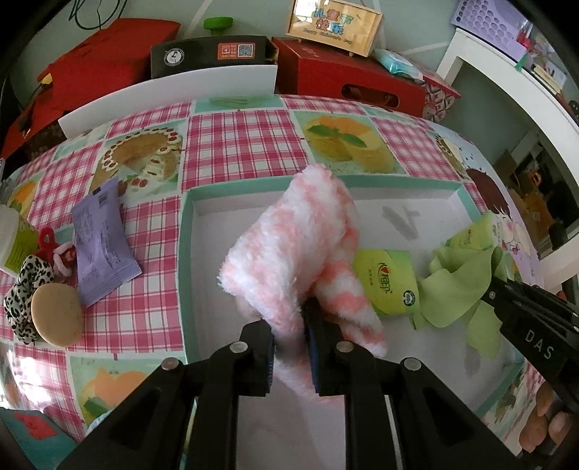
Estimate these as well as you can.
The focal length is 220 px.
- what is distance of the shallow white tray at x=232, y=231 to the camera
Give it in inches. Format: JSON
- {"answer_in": 6.3}
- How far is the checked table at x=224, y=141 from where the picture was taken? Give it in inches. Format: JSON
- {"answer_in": 8.0}
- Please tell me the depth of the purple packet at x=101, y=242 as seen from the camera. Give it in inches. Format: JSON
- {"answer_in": 5.0}
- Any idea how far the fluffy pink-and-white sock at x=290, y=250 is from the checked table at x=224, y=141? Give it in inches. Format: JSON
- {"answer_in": 6.8}
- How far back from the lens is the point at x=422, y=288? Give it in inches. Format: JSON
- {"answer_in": 5.4}
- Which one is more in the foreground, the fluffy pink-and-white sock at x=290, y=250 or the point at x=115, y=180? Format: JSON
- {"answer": "fluffy pink-and-white sock at x=290, y=250"}
